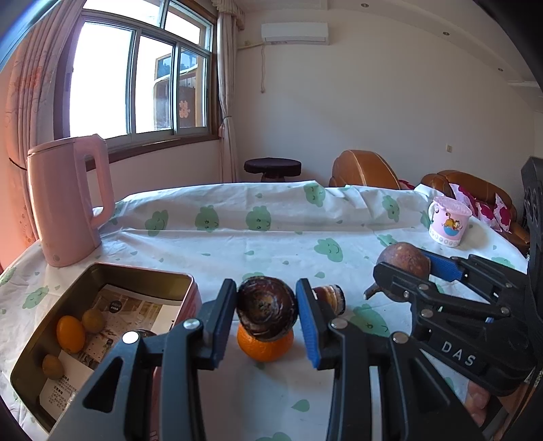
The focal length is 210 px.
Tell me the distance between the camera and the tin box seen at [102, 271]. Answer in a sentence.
Along the camera's viewing axis, the tin box seen at [102, 271] is 19.4 centimeters out.
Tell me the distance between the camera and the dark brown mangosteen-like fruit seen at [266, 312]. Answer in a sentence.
Along the camera's viewing axis, the dark brown mangosteen-like fruit seen at [266, 312] is 11.0 centimeters out.
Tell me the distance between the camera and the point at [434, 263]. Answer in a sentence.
Along the camera's viewing axis, the point at [434, 263] is 13.0 centimeters out.
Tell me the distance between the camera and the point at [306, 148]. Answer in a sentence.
Along the camera's viewing axis, the point at [306, 148] is 228.8 centimeters out.
